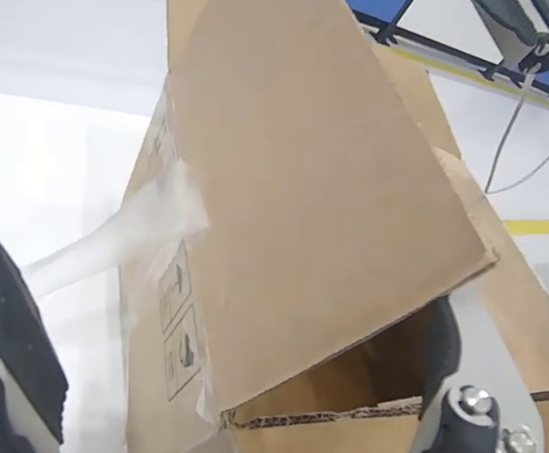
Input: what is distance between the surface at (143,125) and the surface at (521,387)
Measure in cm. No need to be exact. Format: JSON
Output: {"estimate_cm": 48}
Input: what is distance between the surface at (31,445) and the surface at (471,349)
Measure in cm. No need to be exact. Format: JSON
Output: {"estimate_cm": 9}
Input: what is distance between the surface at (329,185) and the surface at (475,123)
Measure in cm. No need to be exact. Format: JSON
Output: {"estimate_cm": 323}
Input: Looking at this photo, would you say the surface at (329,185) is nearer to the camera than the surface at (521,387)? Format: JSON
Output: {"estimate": false}
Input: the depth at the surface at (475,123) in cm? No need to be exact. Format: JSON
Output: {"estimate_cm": 301}
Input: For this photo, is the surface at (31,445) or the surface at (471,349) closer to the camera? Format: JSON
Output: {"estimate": "surface at (31,445)"}
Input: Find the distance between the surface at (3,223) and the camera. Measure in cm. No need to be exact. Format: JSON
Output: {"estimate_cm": 34}
